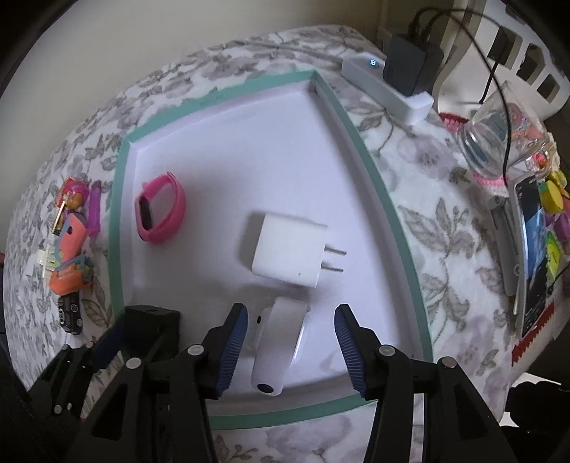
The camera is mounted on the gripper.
* **pixel (223, 204) minus pixel (282, 415) depth:** 2.1 in
* **pixel (441, 102) camera depth:** 7.2 in
* **est. distance pixel (454, 262) to pixel (223, 204):** 8.0 in
* **pixel (345, 405) ↔ pixel (474, 236) distance:** 7.3 in
* **depth to pixel (292, 260):** 5.2 in
* **pixel (474, 236) z distance from camera:** 6.0 in
* **nearest pick (pixel (345, 405), pixel (454, 262)):** pixel (345, 405)
